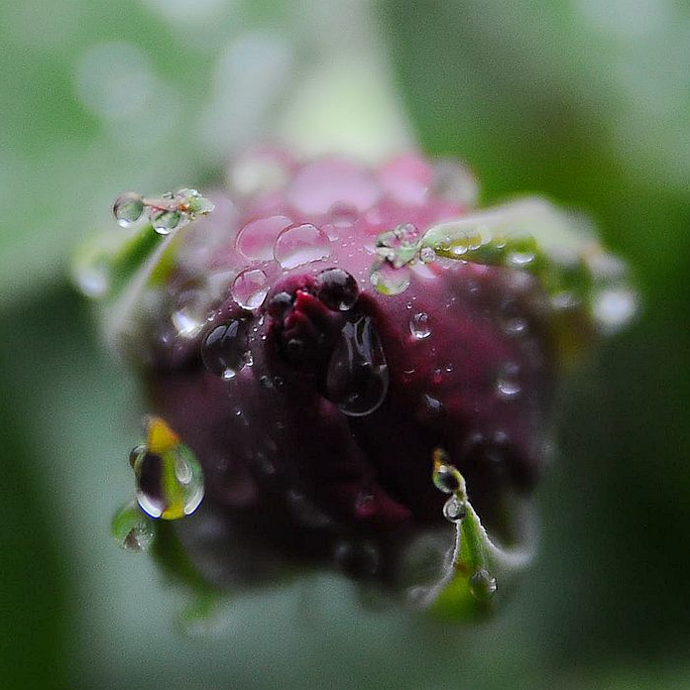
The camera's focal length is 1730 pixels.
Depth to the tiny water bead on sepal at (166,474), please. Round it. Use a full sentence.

Judging by eye, the tiny water bead on sepal at (166,474) is 6 cm from the camera.

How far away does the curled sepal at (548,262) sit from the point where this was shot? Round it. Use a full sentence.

The range from the camera to the curled sepal at (548,262) is 7 cm.

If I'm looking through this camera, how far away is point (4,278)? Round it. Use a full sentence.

Seen from the camera, point (4,278) lies at a depth of 9 cm.

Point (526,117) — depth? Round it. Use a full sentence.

From where the picture was taken, point (526,117) is about 11 cm away.

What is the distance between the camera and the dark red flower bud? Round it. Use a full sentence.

The estimated depth of the dark red flower bud from the camera is 6 cm.

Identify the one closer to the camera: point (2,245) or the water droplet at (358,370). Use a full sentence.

Depth-wise, of point (2,245) and the water droplet at (358,370), the nearer is the water droplet at (358,370).

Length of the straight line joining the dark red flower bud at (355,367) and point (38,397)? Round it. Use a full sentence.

Taking depth into account, the dark red flower bud at (355,367) and point (38,397) are 5 cm apart.

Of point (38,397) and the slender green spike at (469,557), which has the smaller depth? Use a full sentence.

Comparing point (38,397) with the slender green spike at (469,557), the nearer to the camera is the slender green spike at (469,557).

